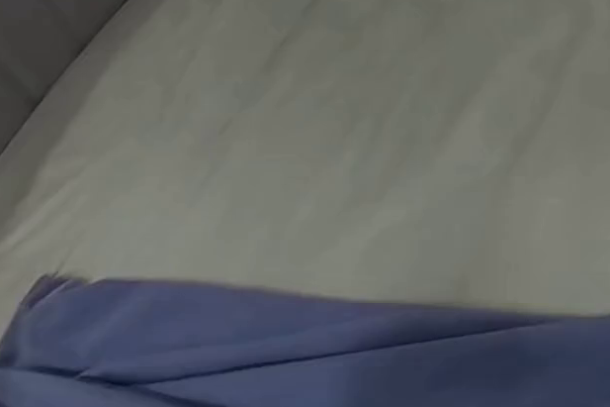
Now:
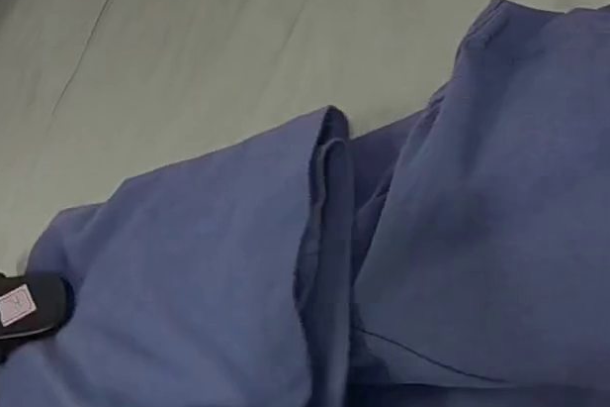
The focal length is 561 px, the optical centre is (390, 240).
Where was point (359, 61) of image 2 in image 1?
[602, 219]
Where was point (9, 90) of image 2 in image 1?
[149, 102]
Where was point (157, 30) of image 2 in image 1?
[348, 98]
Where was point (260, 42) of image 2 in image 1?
[482, 156]
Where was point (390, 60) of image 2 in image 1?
out of view
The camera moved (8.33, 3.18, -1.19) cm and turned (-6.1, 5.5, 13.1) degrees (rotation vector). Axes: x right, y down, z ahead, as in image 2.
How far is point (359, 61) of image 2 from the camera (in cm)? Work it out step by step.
In image 1: (602, 219)
Lens distortion: too large to triangulate
Estimated depth ≈ 27.0 cm
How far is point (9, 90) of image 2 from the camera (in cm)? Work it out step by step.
In image 1: (149, 102)
Lens distortion: too large to triangulate
Estimated depth ≈ 50.9 cm
